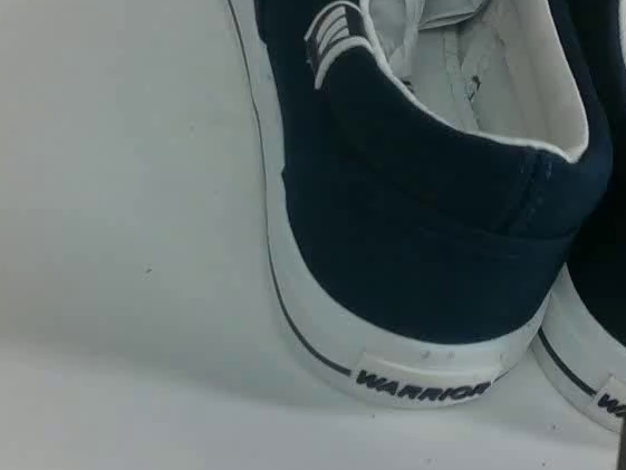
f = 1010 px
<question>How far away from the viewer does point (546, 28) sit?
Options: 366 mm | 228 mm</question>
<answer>228 mm</answer>
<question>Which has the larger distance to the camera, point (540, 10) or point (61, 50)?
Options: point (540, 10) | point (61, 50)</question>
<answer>point (61, 50)</answer>
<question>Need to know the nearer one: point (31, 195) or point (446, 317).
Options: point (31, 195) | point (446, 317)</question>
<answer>point (446, 317)</answer>
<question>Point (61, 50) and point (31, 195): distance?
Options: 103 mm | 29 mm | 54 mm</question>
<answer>54 mm</answer>
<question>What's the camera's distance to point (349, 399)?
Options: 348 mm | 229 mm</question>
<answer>229 mm</answer>
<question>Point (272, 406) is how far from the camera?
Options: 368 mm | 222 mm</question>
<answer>222 mm</answer>
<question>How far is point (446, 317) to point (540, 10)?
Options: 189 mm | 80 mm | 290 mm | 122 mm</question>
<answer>80 mm</answer>
